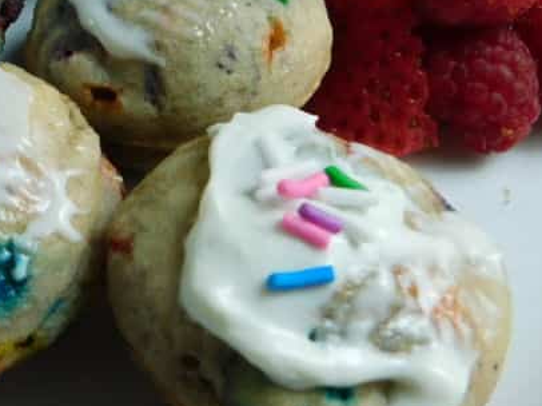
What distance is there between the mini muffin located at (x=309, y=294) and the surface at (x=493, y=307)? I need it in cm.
Approximately 2.2 cm.
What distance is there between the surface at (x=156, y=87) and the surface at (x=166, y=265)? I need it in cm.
Approximately 3.2 cm.
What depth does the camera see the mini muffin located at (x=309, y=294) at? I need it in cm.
Approximately 19.3 cm.
